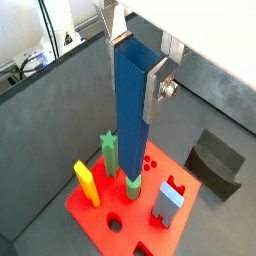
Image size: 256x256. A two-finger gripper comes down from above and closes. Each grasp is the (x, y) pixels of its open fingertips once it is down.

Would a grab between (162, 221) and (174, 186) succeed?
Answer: Yes

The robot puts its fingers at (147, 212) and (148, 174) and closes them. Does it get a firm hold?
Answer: No

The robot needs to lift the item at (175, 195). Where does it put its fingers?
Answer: [[148, 197], [187, 211]]

